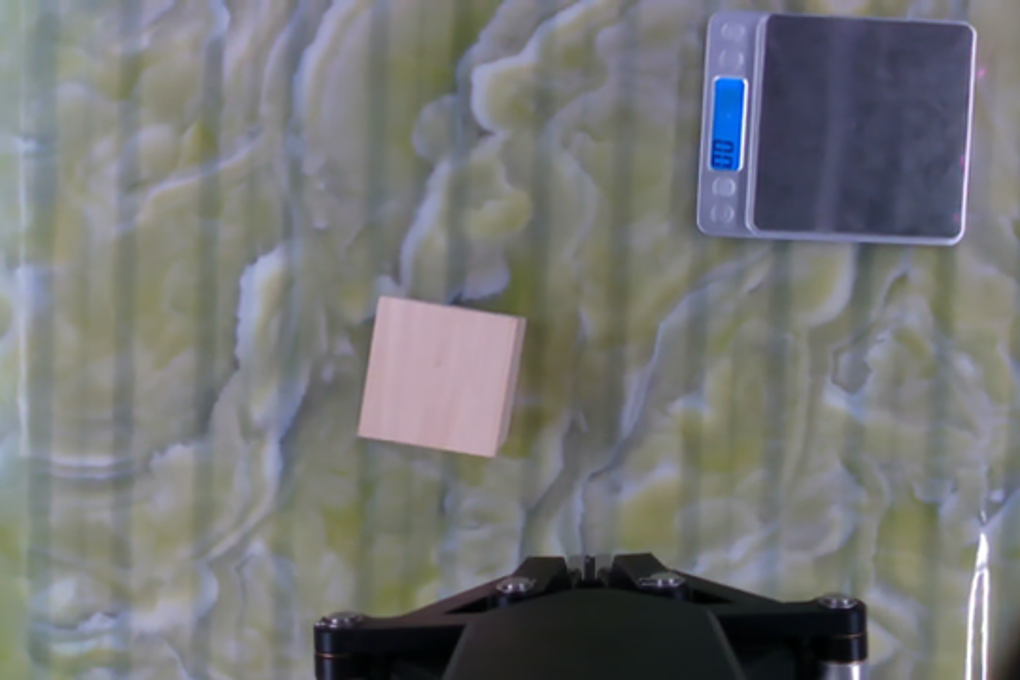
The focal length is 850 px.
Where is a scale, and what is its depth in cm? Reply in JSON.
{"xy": [837, 127], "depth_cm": 40.5}
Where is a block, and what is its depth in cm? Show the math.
Pixel: (441, 376)
Opposite edges: (369, 365), (514, 389)
Size in the image = sqrt((514 - 369)^2 + (389 - 365)^2) = 147 px
Physical size ≈ 6.2 cm
Distance = focal length * physical size / size in the image = 850 * 6.2 / 147 = 35.9 cm
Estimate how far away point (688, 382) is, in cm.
42.3
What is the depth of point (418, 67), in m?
0.415
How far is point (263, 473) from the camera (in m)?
0.423
